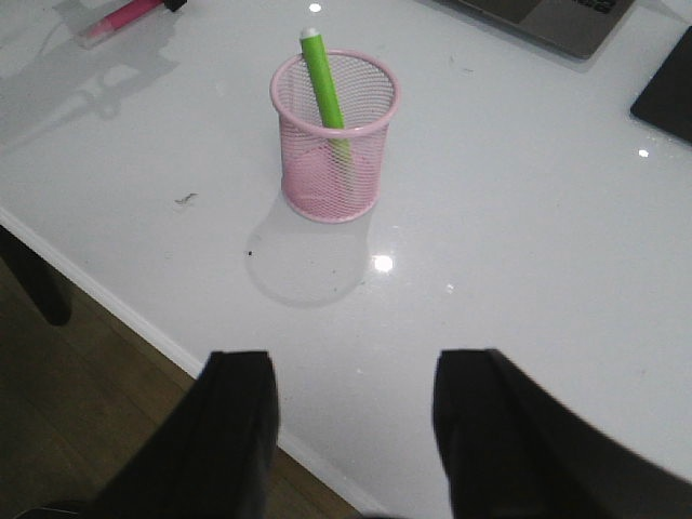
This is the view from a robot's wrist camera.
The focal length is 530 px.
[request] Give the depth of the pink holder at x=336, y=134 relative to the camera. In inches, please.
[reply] 13.3 in.
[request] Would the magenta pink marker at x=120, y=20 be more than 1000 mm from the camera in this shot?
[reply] Nope.
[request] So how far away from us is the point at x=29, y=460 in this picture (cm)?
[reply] 105.8 cm.
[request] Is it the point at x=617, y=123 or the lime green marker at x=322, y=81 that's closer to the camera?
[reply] The lime green marker at x=322, y=81.
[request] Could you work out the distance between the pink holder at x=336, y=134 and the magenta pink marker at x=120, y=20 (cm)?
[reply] 33.6 cm.
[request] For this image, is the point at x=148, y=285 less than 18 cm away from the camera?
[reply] Nope.
